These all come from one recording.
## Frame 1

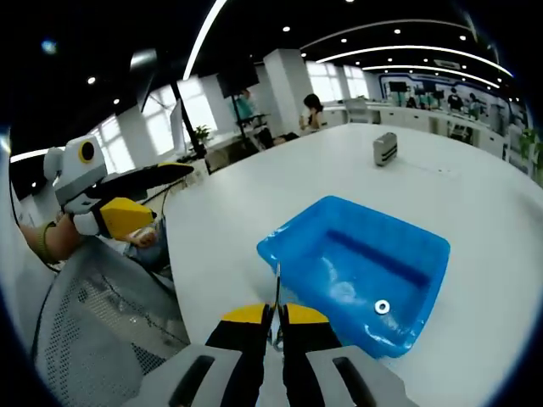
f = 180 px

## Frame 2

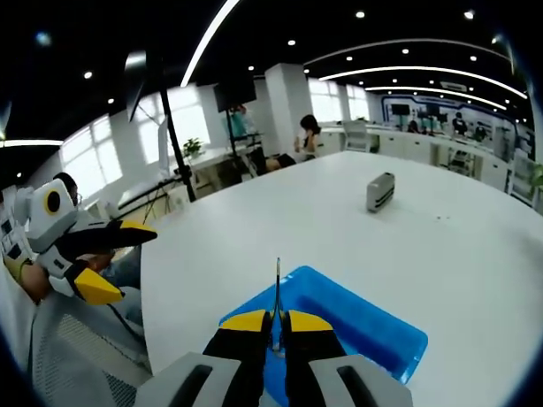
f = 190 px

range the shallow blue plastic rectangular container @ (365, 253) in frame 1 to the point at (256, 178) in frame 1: 375 mm
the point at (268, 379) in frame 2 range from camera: 123 mm
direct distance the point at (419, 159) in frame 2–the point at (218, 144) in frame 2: 3946 mm
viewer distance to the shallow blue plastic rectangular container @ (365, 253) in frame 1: 191 mm
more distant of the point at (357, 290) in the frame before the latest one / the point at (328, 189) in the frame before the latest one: the point at (328, 189) in the frame before the latest one
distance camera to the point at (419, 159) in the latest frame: 1803 mm
